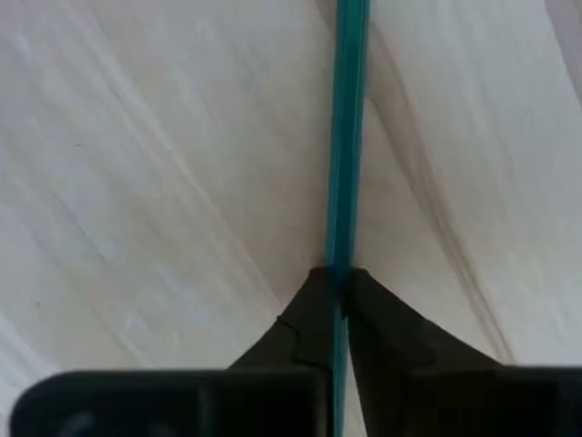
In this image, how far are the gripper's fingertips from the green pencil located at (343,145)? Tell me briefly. 4.2 cm.
